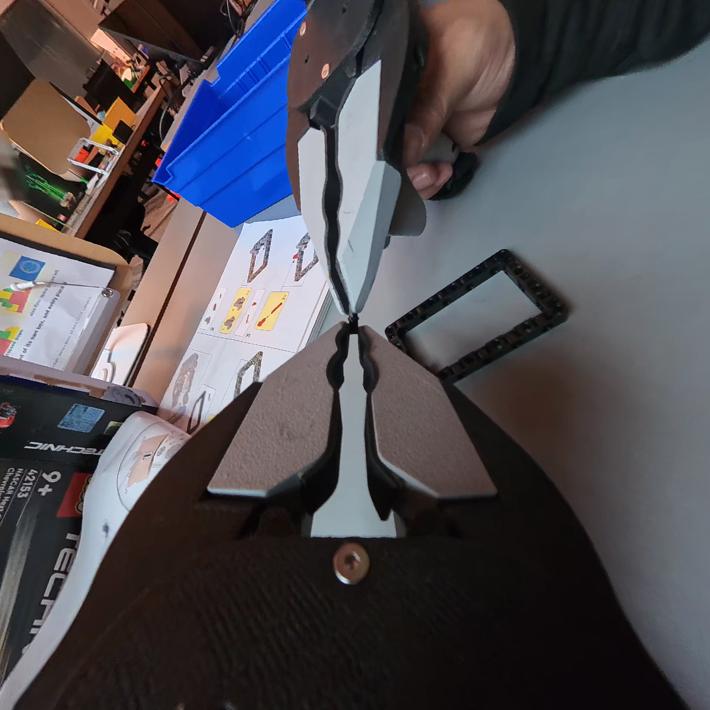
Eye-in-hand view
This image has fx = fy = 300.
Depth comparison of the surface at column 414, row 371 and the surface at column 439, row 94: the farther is the surface at column 439, row 94.
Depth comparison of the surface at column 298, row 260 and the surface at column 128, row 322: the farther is the surface at column 128, row 322.
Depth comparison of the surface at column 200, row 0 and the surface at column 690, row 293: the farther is the surface at column 200, row 0.
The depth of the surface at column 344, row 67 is 13.6 centimetres.
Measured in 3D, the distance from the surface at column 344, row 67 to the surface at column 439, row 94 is 4.7 centimetres.
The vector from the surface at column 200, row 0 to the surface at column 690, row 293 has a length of 105.7 centimetres.
